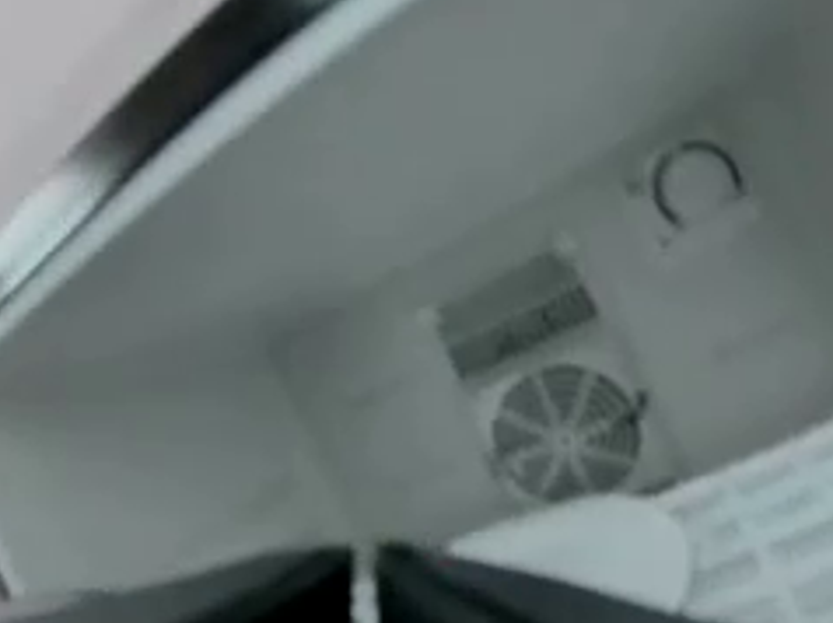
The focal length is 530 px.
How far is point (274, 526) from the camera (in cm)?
29.5
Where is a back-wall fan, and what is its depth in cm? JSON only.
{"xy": [565, 432], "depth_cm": 27.1}
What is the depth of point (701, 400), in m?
0.245
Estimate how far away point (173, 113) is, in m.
0.110
